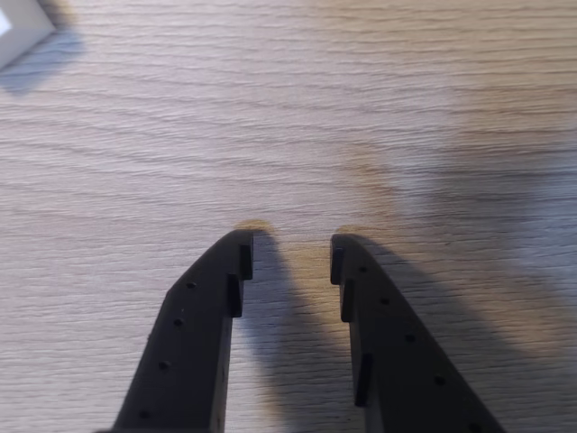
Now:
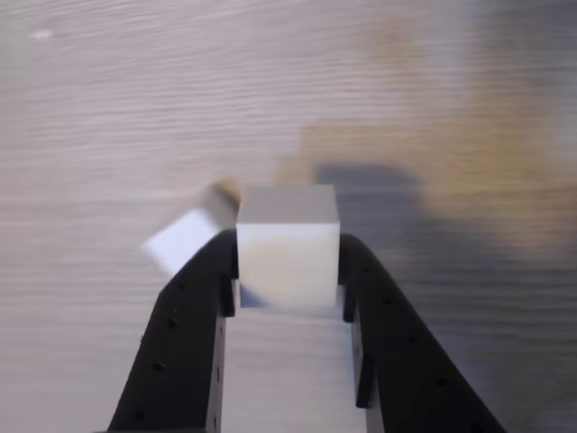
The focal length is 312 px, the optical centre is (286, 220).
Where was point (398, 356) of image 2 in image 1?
on the gripper
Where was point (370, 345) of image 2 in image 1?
on the gripper
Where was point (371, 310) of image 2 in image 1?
on the gripper
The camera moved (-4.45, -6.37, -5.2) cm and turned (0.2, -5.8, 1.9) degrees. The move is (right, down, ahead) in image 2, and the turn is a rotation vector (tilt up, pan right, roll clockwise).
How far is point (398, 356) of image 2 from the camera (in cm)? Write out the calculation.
Match in image 1: it moves with the camera, so can't triangulate
Depth ≈ 7.2 cm
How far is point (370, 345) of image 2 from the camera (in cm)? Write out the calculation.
Match in image 1: it moves with the camera, so can't triangulate
Depth ≈ 7.5 cm
